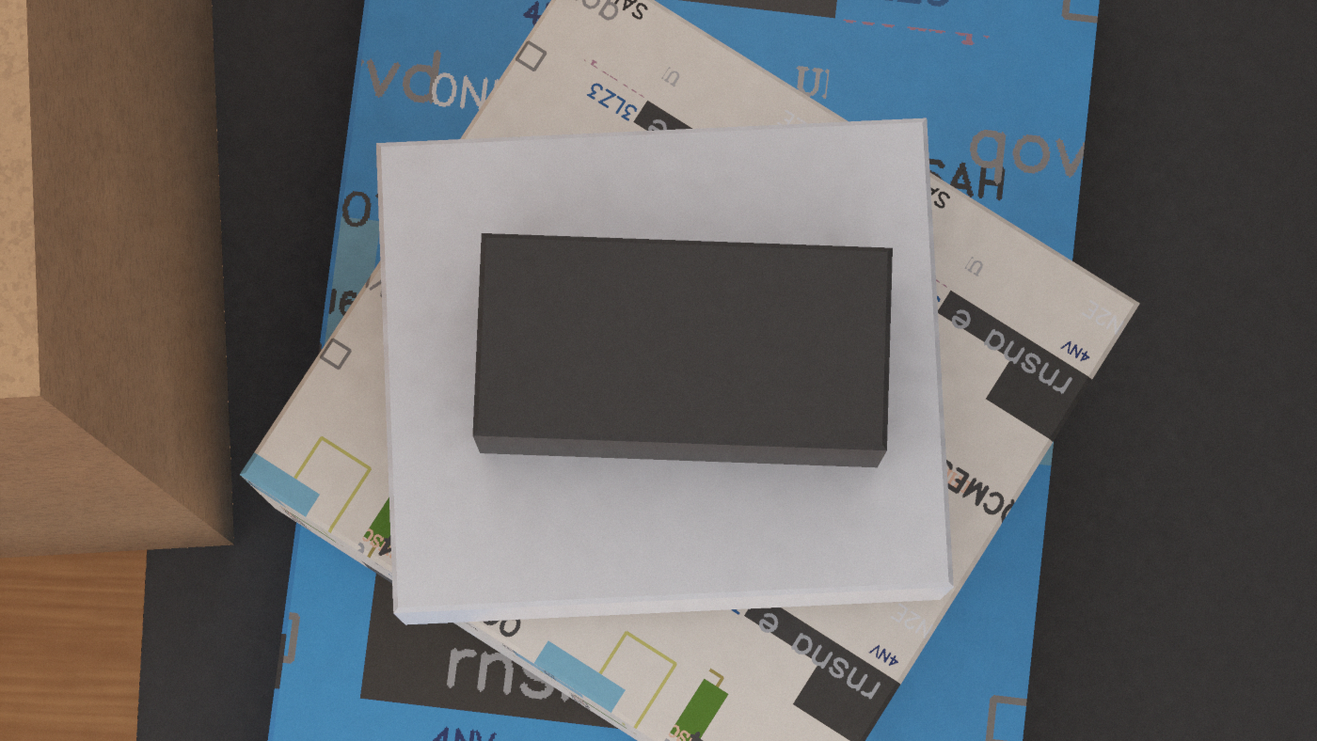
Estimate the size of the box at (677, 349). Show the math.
Physical size ≈ 6.2 cm
Opposite edges: (477, 343), (889, 357)
Size in pixels = sqrt((889 - 477)^2 + (357 - 343)^2) = 412 px
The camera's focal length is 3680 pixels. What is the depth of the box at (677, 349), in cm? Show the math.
Distance from the camera = focal length * physical size / size in pixels = 3680 * 6.2 / 412 = 55.4 cm
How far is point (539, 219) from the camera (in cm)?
58.2
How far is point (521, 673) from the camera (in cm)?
66.1
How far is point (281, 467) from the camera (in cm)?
60.6
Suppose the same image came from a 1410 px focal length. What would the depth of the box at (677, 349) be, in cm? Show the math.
Distance from the camera = focal length * physical size / size in pixels = 1410 * 6.2 / 412 = 21.2 cm
